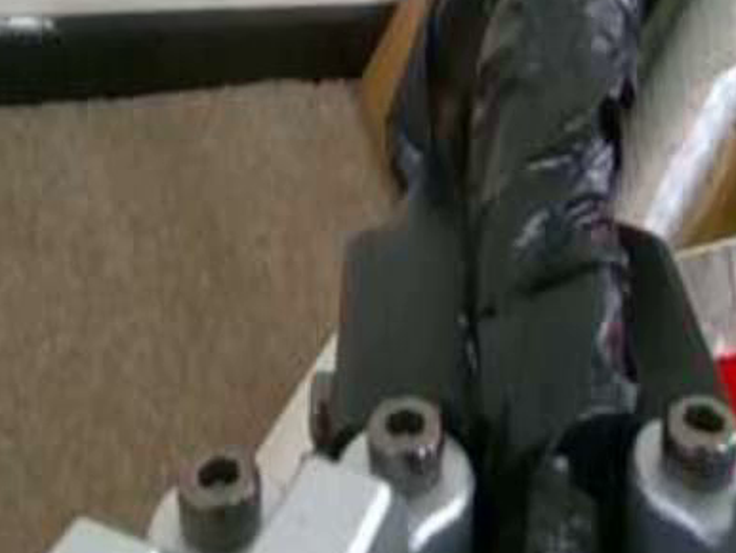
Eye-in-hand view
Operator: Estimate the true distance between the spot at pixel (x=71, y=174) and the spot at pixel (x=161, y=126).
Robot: 6.6 cm
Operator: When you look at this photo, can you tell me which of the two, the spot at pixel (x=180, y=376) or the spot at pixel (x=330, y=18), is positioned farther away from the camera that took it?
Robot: The spot at pixel (x=330, y=18)
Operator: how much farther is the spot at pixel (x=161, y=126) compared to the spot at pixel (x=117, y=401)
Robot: 7.7 cm
